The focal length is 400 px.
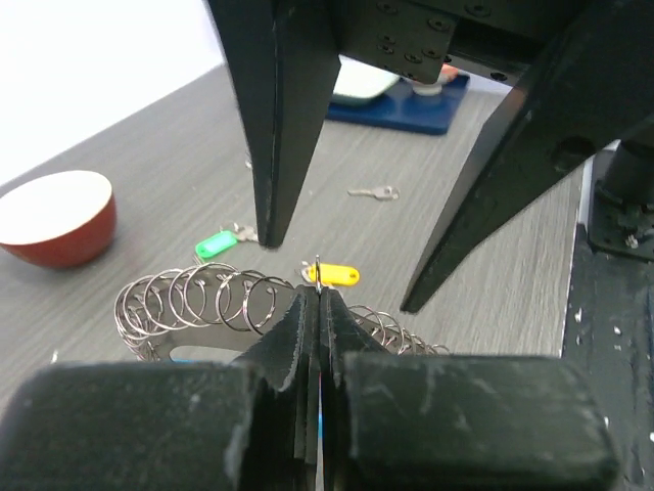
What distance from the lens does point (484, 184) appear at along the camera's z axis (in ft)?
0.321

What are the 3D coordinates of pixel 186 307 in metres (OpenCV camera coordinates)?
(-0.051, 0.021, 0.144)

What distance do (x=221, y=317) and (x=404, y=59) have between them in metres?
0.107

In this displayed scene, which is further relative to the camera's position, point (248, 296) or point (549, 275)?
point (549, 275)

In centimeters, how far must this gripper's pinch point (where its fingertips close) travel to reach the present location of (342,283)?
22.9

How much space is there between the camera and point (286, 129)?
0.382 ft

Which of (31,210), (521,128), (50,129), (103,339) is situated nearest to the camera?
(521,128)

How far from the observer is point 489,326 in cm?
33.2

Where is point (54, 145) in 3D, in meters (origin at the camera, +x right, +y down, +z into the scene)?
(-0.426, -0.159, 0.619)

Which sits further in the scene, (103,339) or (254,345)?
(103,339)

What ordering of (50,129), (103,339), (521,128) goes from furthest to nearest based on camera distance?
1. (50,129)
2. (103,339)
3. (521,128)

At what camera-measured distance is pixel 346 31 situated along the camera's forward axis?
0.126 m

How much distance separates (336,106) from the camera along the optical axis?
25.33 inches

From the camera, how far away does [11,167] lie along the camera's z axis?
0.573 m

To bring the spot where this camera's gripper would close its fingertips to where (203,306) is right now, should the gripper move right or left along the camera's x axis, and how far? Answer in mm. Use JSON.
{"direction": "left", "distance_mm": 41}

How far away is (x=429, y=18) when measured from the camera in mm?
103

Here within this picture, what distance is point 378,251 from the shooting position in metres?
0.408

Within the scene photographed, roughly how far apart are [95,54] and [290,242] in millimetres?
505

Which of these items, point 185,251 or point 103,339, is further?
point 185,251

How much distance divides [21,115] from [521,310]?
27.41 inches

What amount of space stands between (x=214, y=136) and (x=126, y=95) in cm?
23.0

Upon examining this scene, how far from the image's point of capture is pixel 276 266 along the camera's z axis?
0.401 m

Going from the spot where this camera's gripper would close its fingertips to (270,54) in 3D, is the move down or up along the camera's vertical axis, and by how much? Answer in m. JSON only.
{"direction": "up", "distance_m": 0.064}

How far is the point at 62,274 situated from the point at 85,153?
0.880ft

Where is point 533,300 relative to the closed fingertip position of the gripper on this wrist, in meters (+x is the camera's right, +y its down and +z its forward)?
(0.184, 0.028, 0.200)

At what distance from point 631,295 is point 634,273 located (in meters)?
0.030

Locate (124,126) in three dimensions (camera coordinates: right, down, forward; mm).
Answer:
(-340, -202, 663)
